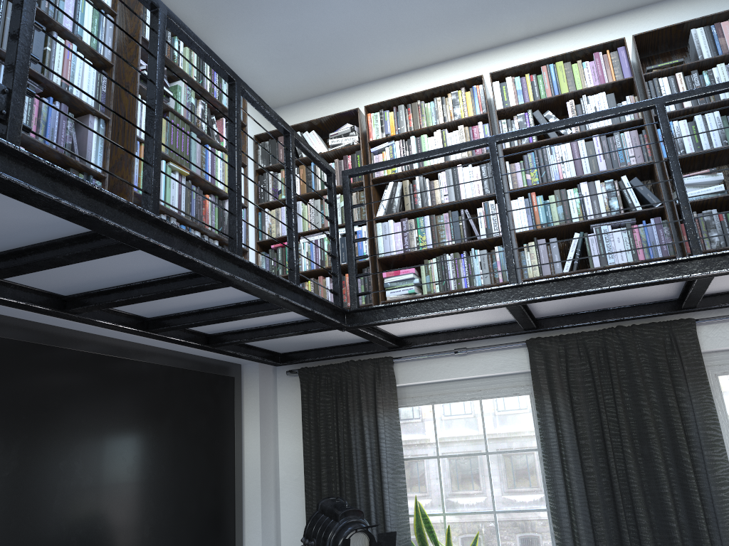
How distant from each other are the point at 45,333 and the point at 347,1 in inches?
104

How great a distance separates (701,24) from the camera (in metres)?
3.87

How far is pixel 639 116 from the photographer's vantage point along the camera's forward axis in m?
3.80

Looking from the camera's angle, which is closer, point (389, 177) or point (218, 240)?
point (218, 240)

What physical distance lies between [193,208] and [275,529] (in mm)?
2194

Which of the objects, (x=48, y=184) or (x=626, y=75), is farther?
(x=626, y=75)

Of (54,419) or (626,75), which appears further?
(626,75)

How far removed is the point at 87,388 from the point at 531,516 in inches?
103

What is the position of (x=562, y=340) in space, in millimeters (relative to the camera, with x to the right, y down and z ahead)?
(1184, 553, 3766)

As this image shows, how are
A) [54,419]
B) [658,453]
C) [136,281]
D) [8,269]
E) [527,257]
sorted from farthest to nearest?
[527,257]
[658,453]
[54,419]
[136,281]
[8,269]

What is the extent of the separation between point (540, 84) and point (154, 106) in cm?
279

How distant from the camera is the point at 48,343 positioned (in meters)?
2.80

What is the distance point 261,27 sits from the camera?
4.20m

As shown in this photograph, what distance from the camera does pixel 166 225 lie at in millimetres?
2022

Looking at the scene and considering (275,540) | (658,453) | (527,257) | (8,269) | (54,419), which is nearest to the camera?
(8,269)

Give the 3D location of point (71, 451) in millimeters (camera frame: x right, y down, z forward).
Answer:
(-1311, 911, 2824)

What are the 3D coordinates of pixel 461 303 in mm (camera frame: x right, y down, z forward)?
(493, 285, 3200)

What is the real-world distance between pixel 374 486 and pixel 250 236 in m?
1.88

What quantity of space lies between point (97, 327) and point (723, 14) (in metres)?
3.94

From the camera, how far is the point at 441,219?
4.08 meters

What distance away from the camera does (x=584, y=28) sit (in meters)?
4.38

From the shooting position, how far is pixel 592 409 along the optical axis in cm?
362

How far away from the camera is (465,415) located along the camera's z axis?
4085 mm
